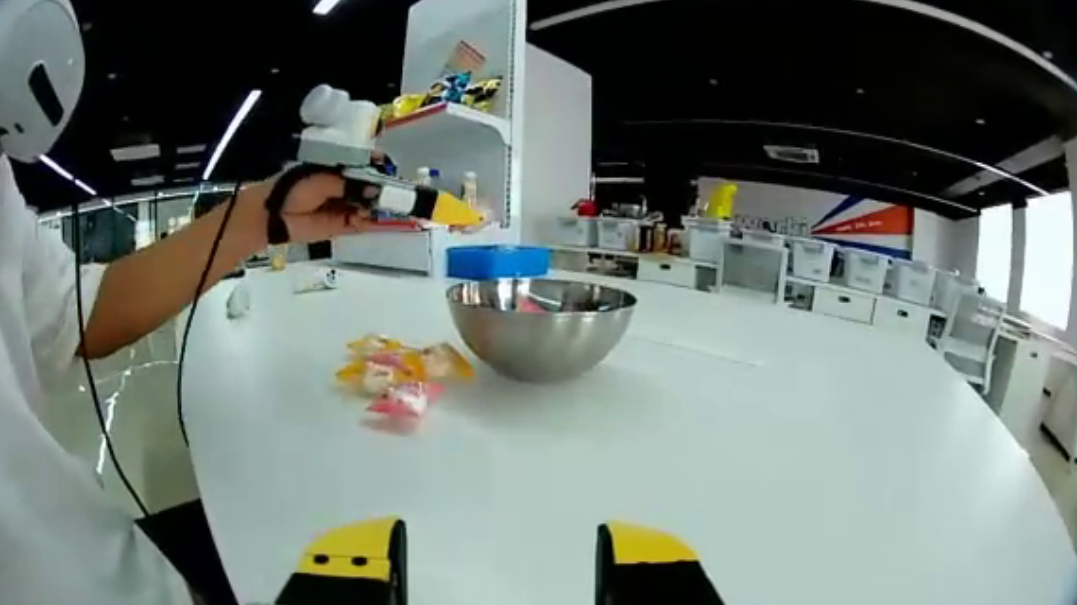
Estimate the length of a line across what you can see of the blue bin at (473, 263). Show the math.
True span ≈ 31.0 cm
Opposite edges: (448, 262), (548, 262)
Span in the image = 548 - 448 = 100 px
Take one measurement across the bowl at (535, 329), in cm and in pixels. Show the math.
True span ≈ 15.7 cm
Opposite edges: (458, 329), (624, 329)
Span in the image = 624 - 458 = 166 px
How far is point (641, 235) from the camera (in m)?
2.614
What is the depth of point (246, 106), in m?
3.521
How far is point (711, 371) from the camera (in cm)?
45.2
